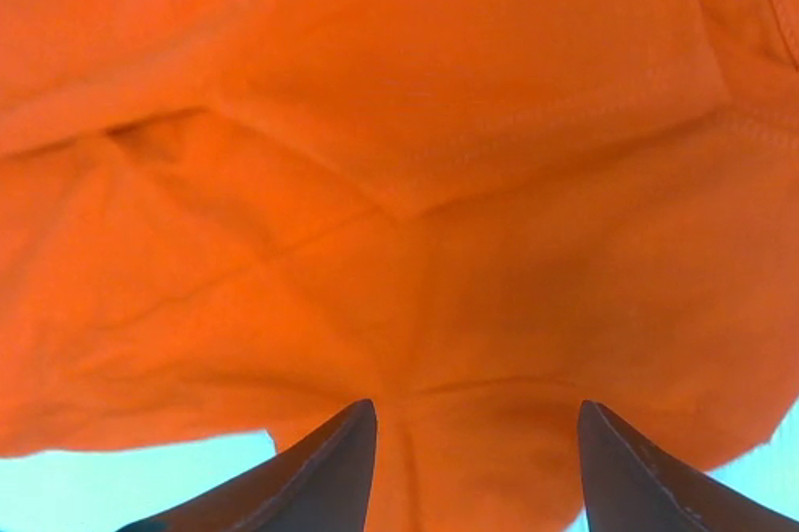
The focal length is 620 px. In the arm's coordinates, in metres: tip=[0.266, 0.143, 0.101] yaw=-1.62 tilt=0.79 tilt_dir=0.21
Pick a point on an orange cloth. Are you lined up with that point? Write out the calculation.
Orange cloth: pixel (477, 197)
Where the gripper would land, going straight down: (533, 370)
Error right in the image ≈ -0.020 m
Error up in the image ≈ 0.064 m
Image right, in the arm's axes = (cos(yaw), sin(yaw)) = (cos(-1.62), sin(-1.62)) = (-0.049, -0.999)
Image up, in the arm's axes = (-sin(yaw), cos(yaw)) = (0.999, -0.049)
Move = error right · image right + error up · image up = -0.020 · (-0.049, -0.999) + 0.064 · (0.999, -0.049) = (0.065, 0.017) m
New position = tip + move = (0.266, 0.143) + (0.065, 0.017) = (0.331, 0.160) m
Distance to move = √(0.065² + 0.017²) = 0.067 m
Lined up (within 0.02 m)? 0.067 ≥ 0.02, so no
